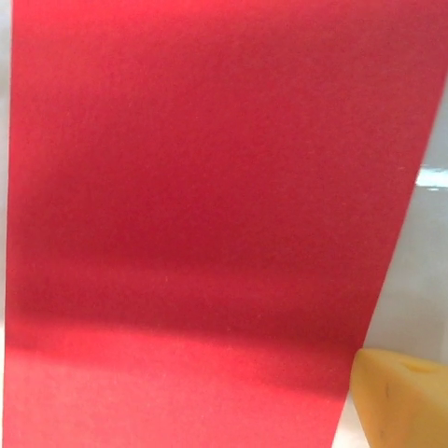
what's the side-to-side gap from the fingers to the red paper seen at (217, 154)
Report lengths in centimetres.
1.1 centimetres to the right
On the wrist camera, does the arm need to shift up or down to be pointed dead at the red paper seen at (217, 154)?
up
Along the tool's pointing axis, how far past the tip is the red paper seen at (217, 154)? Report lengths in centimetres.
1.7 centimetres
